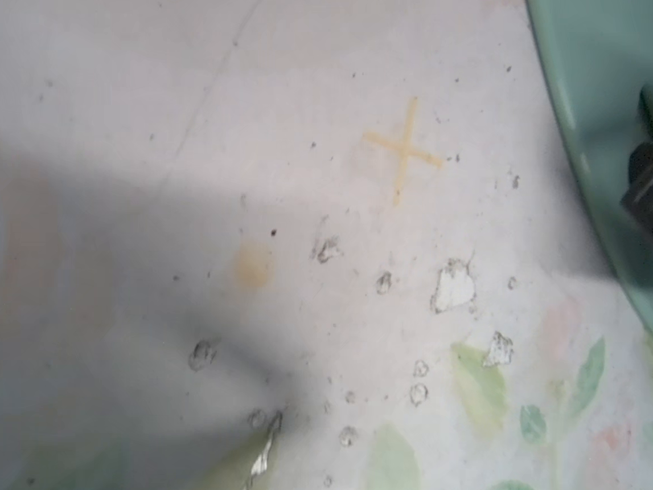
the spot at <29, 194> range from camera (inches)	3.0
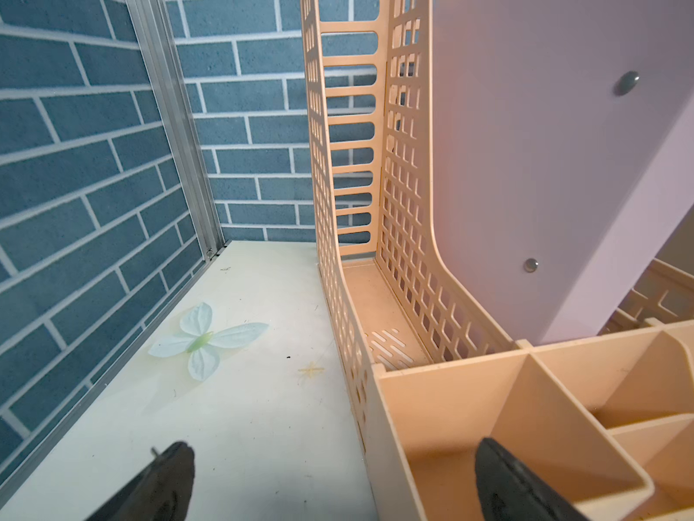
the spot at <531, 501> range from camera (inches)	2.6
